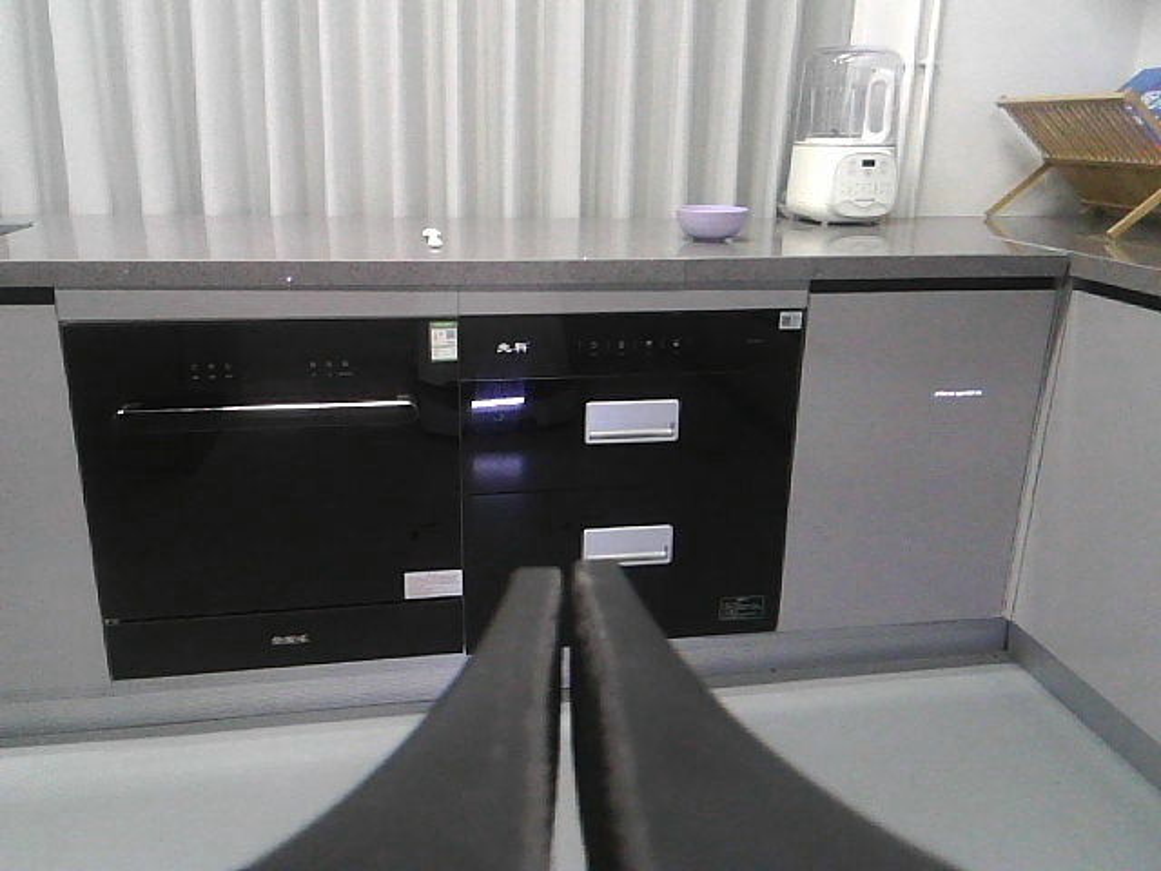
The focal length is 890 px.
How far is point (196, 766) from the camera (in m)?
1.478
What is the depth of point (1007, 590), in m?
1.754
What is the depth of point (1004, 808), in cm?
140.5
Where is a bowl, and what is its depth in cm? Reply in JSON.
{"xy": [708, 222], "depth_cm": 158.9}
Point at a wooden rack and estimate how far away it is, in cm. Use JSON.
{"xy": [1098, 140], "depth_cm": 185.4}
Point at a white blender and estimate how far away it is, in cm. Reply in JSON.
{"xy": [844, 171], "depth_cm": 186.0}
